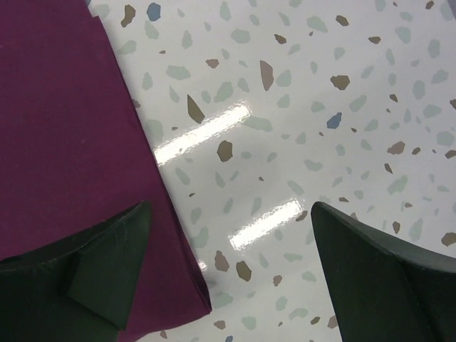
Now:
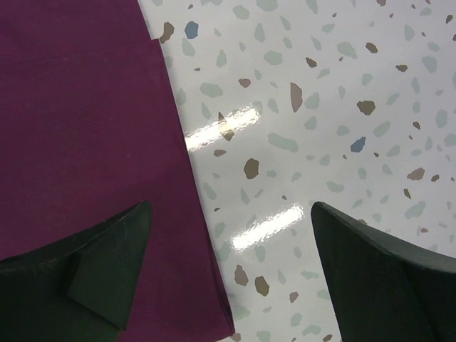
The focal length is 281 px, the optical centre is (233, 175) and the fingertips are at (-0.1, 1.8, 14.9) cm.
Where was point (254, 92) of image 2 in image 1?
[222, 73]
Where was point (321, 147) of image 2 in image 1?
[296, 125]
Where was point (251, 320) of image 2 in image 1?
[235, 306]
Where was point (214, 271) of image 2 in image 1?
[188, 258]
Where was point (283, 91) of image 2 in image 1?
[253, 70]
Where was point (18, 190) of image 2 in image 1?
out of view
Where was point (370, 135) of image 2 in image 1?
[346, 110]
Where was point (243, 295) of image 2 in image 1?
[224, 281]
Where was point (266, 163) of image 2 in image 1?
[239, 144]
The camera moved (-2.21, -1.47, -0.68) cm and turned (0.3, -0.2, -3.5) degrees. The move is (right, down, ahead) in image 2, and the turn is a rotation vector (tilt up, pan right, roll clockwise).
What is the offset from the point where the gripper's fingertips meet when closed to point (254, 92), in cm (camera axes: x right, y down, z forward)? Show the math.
Match in image 1: (222, 73)
Lens distortion: small
With the camera's turn undone = (222, 73) rotated by (-0.3, 0.2, 3.5) degrees = (229, 74)
Disparity in x = 229 - 254 = -25 px
Pixels from centre = 229 - 233 = -4 px
Depth = (focal length * move right - pixels from centre * move ahead) / disparity = (281 * (-2.21) - (-4) * (-0.68)) / (-25) = (-621.01 - 2.72) / (-25) = -623.73 / (-25) = 24.9 cm
Right of the camera = (x - centre x) * depth / focal length = (254 - 233) * 24.9 / 281 = 1.9 cm
Down from the camera = (y - centre y) * depth / focal length = (92 - 175) * 24.9 / 281 = -7.4 cm
Offset = (right, down, depth) - fingertips = (1.9, -7.4, 24.9) - (-0.1, 1.8, 14.9) = (2.0, -9.2, 10.0) cm
Would the fingertips close on that exact spot? no
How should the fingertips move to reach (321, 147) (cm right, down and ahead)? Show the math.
Match in image 1: (296, 125)
Lens distortion: small
With the camera's turn undone = (296, 125) rotated by (-0.3, 0.2, 3.5) degrees = (300, 130)
Disparity in x = 300 - 321 = -21 px
Pixels from centre = 300 - 233 = 67 px
Depth = (focal length * move right - pixels from centre * move ahead) / disparity = (281 * (-2.21) - 67 * (-0.68)) / (-21) = (-621.01 - (-45.56)) / (-21) = -575.45 / (-21) = 27.4 cm
Right of the camera = (x - centre x) * depth / focal length = (321 - 233) * 27.4 / 281 = 8.6 cm
Down from the camera = (y - centre y) * depth / focal length = (147 - 175) * 27.4 / 281 = -2.7 cm
Offset = (right, down, depth) - fingertips = (8.6, -2.7, 27.4) - (-0.1, 1.8, 14.9) = (8.7, -4.5, 12.5) cm
Would the fingertips close on that exact spot? no
